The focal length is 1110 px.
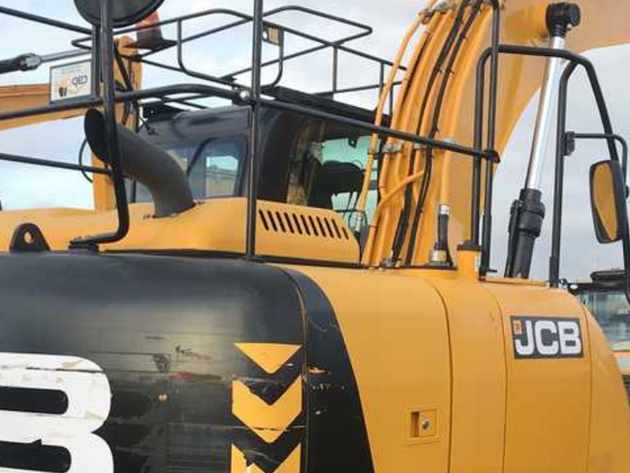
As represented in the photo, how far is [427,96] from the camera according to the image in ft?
14.5

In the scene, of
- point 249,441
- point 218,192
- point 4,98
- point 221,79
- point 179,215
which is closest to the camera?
point 249,441

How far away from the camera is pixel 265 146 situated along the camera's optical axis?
4.81m

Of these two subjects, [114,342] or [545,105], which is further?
[545,105]

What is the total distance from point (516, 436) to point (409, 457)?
57cm

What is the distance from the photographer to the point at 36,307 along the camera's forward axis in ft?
9.73

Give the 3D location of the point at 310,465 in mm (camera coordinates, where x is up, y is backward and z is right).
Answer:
(-601, -2874, -11)

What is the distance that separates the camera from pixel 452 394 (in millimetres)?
3343

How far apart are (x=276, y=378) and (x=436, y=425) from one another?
0.67 m

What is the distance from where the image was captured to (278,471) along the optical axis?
2.80 metres

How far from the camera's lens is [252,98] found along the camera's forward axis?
9.73 feet

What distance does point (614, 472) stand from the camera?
13.6ft

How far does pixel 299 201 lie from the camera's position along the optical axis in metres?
4.99

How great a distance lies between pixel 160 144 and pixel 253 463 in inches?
111

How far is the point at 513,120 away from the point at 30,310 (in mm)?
2499

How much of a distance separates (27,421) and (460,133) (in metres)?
2.14

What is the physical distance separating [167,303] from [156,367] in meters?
0.17

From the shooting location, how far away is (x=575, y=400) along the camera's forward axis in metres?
3.90

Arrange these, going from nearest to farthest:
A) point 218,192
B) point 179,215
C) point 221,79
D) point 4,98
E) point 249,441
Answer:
point 249,441 < point 179,215 < point 221,79 < point 218,192 < point 4,98

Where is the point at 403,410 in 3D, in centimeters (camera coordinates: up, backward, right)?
(-50, -316, 25)

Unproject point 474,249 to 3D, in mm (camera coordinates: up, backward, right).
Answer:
(-47, -3732, 537)

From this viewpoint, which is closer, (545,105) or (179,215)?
(179,215)
